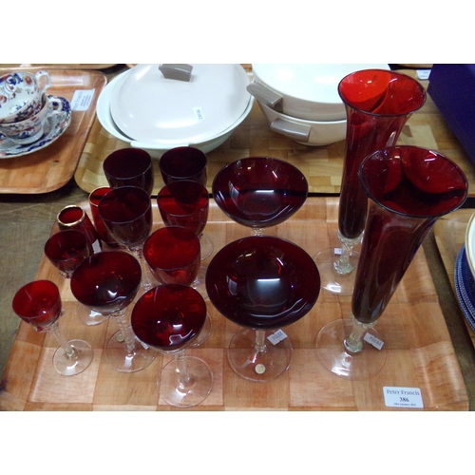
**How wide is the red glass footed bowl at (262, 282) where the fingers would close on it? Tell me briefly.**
I'd put it at 3.7 in.

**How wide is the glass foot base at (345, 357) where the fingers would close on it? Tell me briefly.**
I'd put it at 3.0 in.

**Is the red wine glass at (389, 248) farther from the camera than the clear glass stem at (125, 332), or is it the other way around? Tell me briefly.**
The clear glass stem is farther.

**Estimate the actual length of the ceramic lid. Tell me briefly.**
7.3 in or so.

